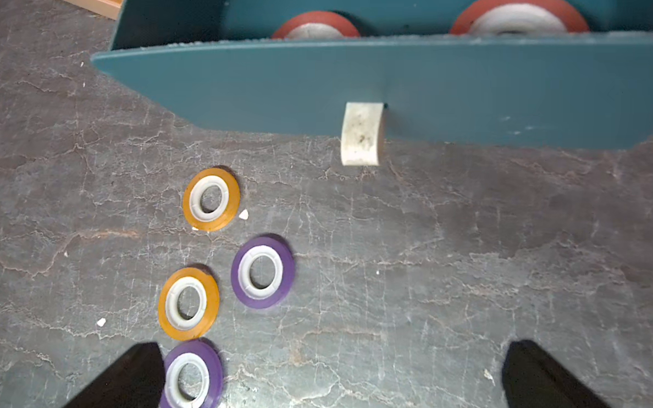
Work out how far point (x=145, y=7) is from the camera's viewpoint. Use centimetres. About 13.8 centimetres
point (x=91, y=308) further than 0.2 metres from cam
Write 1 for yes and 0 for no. 1
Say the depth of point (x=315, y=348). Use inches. About 11.8 inches
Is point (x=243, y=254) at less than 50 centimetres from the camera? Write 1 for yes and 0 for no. 1
